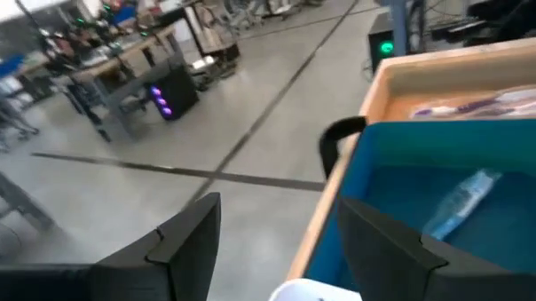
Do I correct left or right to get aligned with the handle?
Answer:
right
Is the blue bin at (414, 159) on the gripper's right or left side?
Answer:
right
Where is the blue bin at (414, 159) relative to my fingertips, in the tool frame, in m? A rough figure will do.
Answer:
right by 0.20m, down by 0.07m, forward by 0.26m
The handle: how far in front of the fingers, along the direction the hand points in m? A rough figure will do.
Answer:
0.32m
